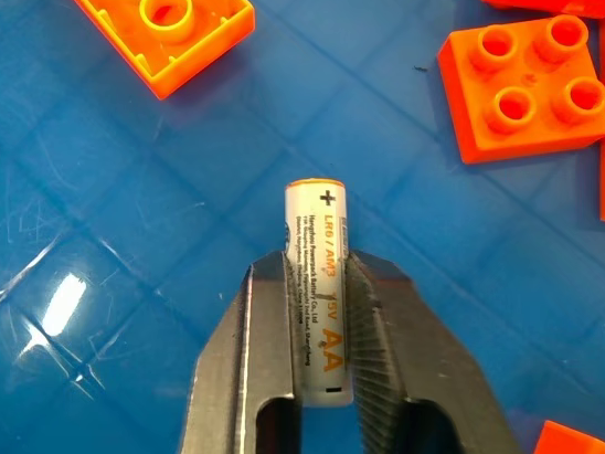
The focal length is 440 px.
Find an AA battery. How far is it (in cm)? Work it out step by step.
Pixel: (316, 284)
Opposite edges: (314, 178), (322, 405)
Apparent size = √((322 − 314)² + (405 − 178)²) = 227 px
Real size ≈ 4.8 cm
Depth = focal length × real size / apparent size = 440 × 4.8 / 227 = 9.3 cm
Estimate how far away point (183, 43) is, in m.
0.12
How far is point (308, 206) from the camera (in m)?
0.10
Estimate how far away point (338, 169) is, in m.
0.12
